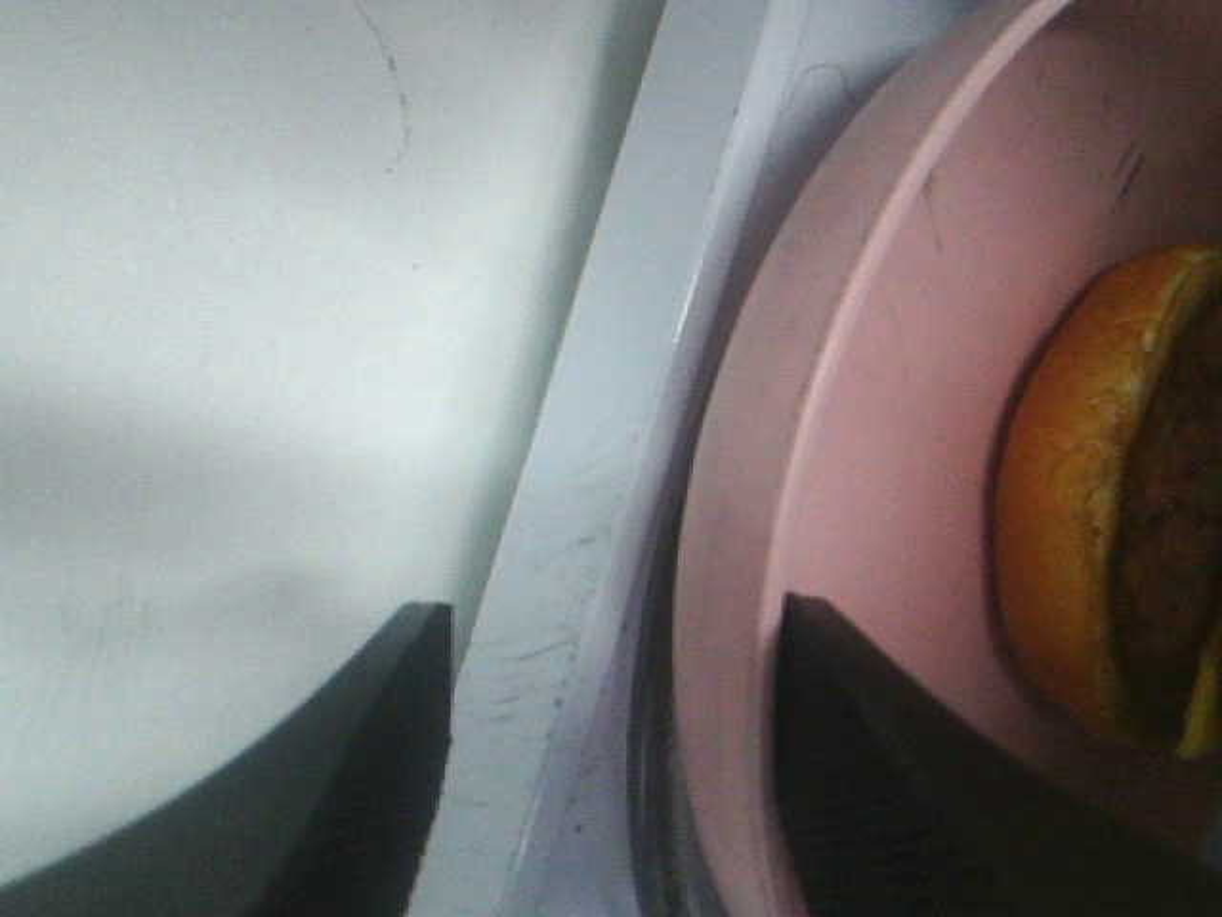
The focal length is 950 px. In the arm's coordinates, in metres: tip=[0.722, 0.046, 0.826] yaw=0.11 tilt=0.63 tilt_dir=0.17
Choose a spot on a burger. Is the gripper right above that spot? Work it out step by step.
Burger: at (1110, 476)
Going straight down, the gripper lands at: (374, 489)
Gap right in the picture ≈ 0.108 m
Gap up in the picture ≈ 0.004 m
Picture right, in the arm's axes = (cos(yaw), sin(yaw)) = (cos(0.11), sin(0.11)) = (0.994, 0.110)
Picture up, in the arm's axes = (-sin(yaw), cos(yaw)) = (-0.110, 0.994)
Move = gap right · picture right + gap up · picture up = 0.108 · (0.994, 0.110) + 0.004 · (-0.110, 0.994) = (0.107, 0.016) m
New position = tip + move = (0.722, 0.046) + (0.107, 0.016) = (0.829, 0.062) m
Distance to move = √(0.107² + 0.016²) = 0.108 m
Lined up (within 0.02 m)? 0.108 ≥ 0.02, so no
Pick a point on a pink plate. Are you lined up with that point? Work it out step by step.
Pink plate: at (1041, 148)
Going straight down, the gripper lands at: (374, 489)
Gap right in the picture ≈ 0.111 m
Gap up in the picture ≈ 0.061 m
Picture right, in the arm's axes = (cos(yaw), sin(yaw)) = (cos(0.11), sin(0.11)) = (0.994, 0.110)
Picture up, in the arm's axes = (-sin(yaw), cos(yaw)) = (-0.110, 0.994)
Move = gap right · picture right + gap up · picture up = 0.111 · (0.994, 0.110) + 0.061 · (-0.110, 0.994) = (0.104, 0.073) m
New position = tip + move = (0.722, 0.046) + (0.104, 0.073) = (0.826, 0.119) m
Distance to move = √(0.104² + 0.073²) = 0.127 m
Lined up (within 0.02 m)? 0.127 ≥ 0.02, so no
